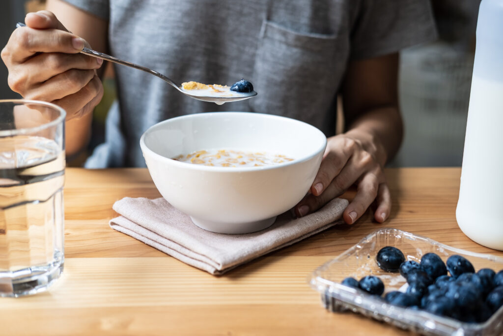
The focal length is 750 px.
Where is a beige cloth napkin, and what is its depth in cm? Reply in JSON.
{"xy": [208, 243], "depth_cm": 58.4}
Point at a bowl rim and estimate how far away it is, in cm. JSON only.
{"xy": [230, 168], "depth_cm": 55.9}
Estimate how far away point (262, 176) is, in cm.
56.6
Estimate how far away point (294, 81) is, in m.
0.90
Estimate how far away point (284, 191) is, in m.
0.58
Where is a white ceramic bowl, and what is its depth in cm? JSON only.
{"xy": [233, 184], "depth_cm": 56.5}
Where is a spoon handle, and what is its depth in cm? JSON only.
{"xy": [120, 61], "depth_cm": 60.2}
